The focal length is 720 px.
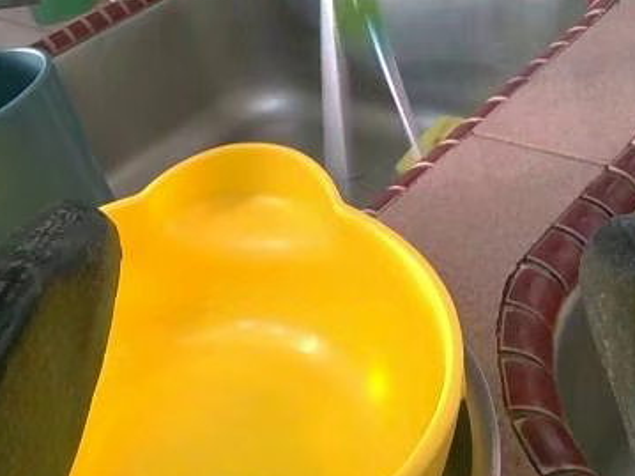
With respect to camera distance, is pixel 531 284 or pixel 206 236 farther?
pixel 531 284

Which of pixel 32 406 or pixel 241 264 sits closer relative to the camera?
pixel 32 406

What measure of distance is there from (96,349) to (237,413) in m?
0.097

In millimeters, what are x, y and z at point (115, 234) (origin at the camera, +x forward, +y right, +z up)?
(101, -29, 1)

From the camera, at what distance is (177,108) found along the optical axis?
678 mm

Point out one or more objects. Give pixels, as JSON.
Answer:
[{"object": "toothbrush", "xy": [333, 53]}]

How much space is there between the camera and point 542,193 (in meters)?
0.277

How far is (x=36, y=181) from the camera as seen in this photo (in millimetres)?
226

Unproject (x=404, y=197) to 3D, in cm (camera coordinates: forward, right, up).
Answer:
(29.7, 3.6, 1.7)

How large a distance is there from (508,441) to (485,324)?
46 millimetres

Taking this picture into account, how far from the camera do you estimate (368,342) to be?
181 millimetres

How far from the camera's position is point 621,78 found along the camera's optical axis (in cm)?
32.9

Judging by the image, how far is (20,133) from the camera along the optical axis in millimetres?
216

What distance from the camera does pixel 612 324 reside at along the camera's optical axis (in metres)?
0.094

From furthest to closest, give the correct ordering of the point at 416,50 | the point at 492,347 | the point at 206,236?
the point at 416,50 → the point at 492,347 → the point at 206,236

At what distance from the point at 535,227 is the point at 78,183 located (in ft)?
0.540

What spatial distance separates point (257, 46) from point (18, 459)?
645 millimetres

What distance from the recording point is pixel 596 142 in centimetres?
29.5
